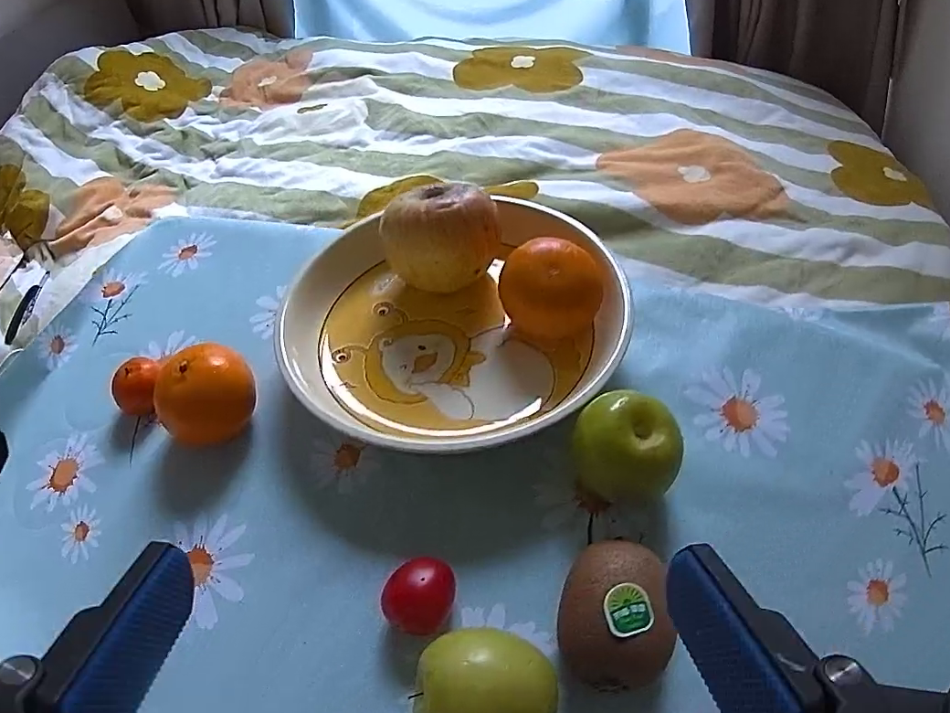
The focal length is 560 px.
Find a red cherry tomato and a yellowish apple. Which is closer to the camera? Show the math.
Red cherry tomato: pixel (417, 595), depth ≈ 21.8 cm
Yellowish apple: pixel (438, 236), depth ≈ 30.0 cm
Comparison: 21.8 < 30.0
Answer: red cherry tomato
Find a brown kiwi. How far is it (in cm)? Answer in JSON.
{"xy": [614, 613], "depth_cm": 18.9}
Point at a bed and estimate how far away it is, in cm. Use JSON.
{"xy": [606, 133], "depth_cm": 80.1}
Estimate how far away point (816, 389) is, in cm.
27.2
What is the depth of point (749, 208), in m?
0.64
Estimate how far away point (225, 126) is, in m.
1.02
